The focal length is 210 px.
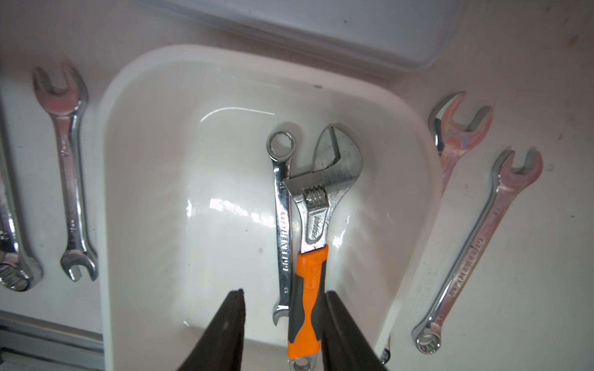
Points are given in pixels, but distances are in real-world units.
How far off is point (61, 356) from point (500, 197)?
452 mm

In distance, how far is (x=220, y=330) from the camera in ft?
0.23

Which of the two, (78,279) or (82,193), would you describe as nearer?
(82,193)

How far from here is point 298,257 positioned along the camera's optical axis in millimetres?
170

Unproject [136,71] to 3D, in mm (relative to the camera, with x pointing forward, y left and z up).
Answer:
(95, 75, 50)

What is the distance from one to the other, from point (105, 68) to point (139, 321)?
0.18 metres

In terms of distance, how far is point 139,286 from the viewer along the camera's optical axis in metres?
0.14

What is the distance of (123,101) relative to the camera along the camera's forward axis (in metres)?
0.10

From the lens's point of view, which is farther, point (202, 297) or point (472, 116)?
point (202, 297)

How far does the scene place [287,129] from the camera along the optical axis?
0.16 meters

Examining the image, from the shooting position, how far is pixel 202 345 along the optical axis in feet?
0.21

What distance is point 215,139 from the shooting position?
161 mm

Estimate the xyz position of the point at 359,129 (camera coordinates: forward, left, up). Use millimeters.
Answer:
(160, -47, 40)

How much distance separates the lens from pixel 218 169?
166 millimetres

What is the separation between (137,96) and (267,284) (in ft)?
0.55

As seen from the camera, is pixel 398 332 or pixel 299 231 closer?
pixel 299 231

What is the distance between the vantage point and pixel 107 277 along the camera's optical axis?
120 millimetres

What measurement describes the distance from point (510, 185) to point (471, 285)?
0.289 feet

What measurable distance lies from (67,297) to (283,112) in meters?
0.28

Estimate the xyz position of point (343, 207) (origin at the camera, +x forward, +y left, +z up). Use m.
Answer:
(0.176, -0.038, -0.017)

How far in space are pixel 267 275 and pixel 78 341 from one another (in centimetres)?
22.0

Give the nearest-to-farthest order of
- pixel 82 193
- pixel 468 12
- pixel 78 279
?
pixel 468 12 → pixel 82 193 → pixel 78 279

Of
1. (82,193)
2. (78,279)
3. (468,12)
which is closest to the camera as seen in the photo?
(468,12)
